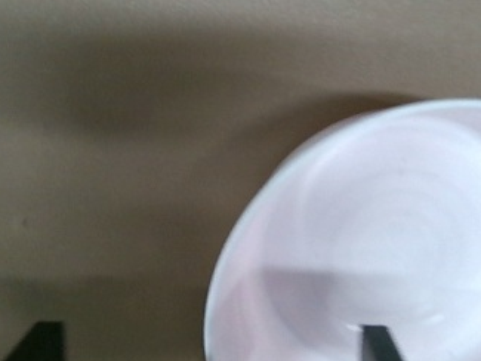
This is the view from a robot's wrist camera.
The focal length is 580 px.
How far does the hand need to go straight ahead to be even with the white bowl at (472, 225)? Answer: Counting only the direction the gripper points, the white bowl at (472, 225) is ahead of the jaw tips by 24 millimetres.
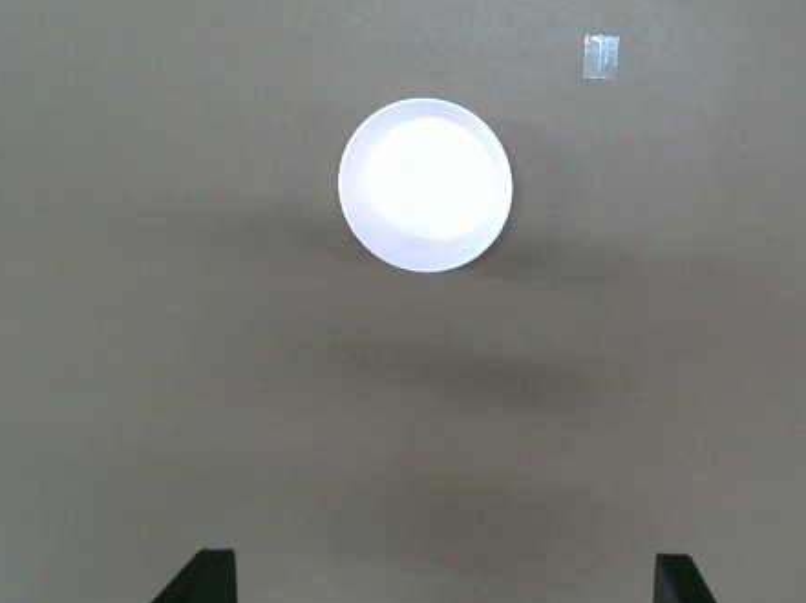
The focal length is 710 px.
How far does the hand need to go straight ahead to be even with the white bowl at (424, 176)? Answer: Counting only the direction the gripper points, the white bowl at (424, 176) is ahead of the jaw tips by 363 millimetres.
